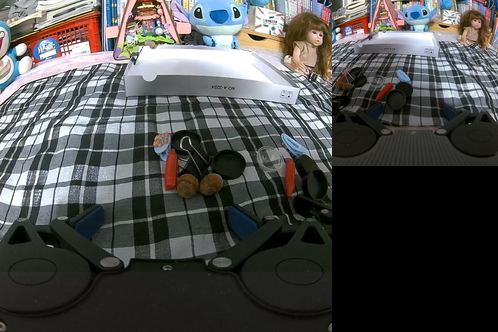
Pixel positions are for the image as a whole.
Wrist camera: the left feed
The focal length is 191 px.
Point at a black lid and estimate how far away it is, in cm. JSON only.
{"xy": [230, 164], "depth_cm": 18.1}
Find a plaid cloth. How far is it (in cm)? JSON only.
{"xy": [66, 153], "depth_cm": 18.5}
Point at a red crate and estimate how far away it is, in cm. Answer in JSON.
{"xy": [66, 43], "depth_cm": 44.7}
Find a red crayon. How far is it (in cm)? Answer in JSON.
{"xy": [171, 171], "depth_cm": 16.7}
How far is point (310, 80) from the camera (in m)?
0.399
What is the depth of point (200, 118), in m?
0.235
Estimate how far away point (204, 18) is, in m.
0.370
